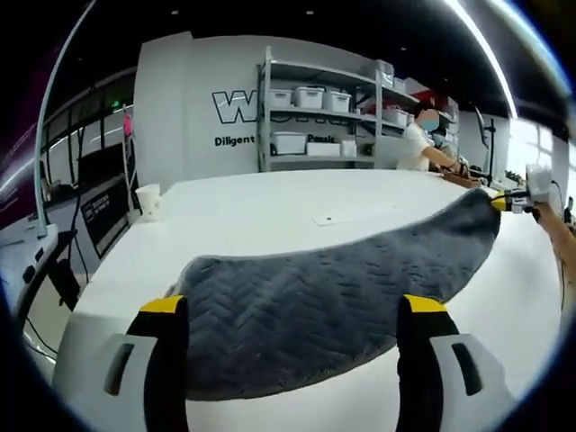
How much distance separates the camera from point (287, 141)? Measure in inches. About 85.0in
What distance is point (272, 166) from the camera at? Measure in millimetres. About 2504mm
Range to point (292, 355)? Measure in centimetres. About 13.0cm
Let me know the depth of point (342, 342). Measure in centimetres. About 14.0cm
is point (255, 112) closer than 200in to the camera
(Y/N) Y
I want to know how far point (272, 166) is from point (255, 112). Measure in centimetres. About 77.5cm
